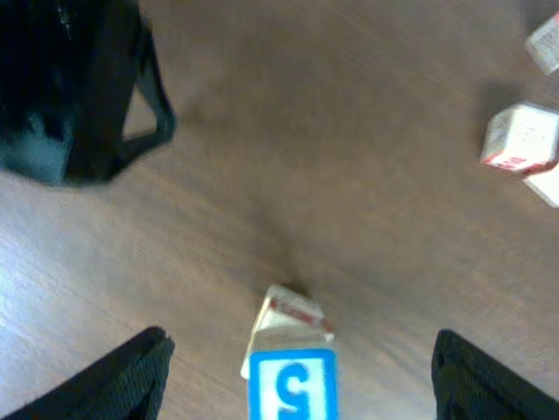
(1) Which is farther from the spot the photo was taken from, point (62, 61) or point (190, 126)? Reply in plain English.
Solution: Point (190, 126) is farther.
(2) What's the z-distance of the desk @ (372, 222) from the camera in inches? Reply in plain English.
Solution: Roughly 9.7 in.
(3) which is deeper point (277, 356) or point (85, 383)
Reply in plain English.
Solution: Point (277, 356) is deeper.
